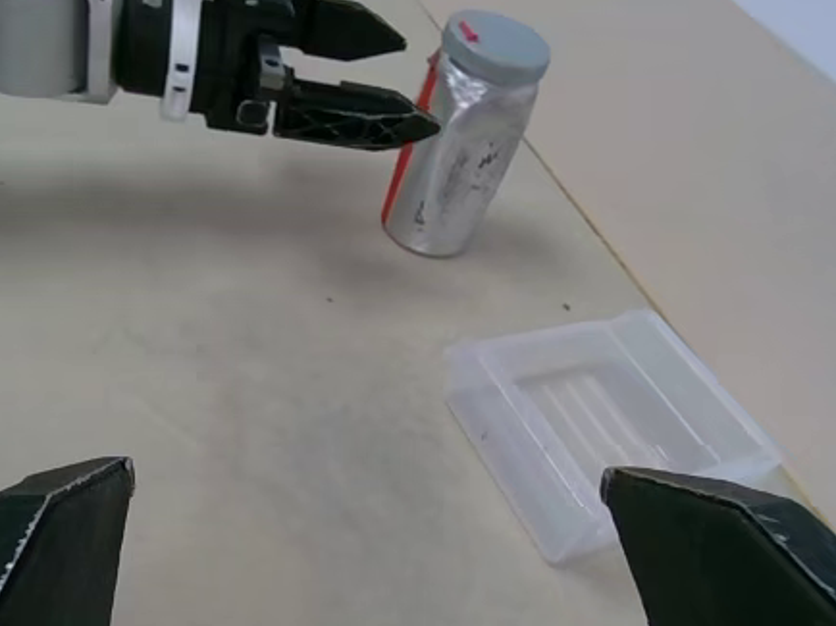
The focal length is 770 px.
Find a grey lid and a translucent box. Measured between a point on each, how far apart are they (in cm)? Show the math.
Grey lid: at (494, 47), depth ≈ 33.8 cm
Translucent box: at (557, 405), depth ≈ 35.7 cm
Offset across the image ≈ 16.3 cm
Depth offset = 35.7 − 33.8 = 1.9 cm
Straight-line distance = √(offset across the image² + depth offset²) = √(16.3² + 1.9²) = 16.4 cm
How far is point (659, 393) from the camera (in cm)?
35.6
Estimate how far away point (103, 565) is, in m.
0.093
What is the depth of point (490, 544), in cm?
30.7
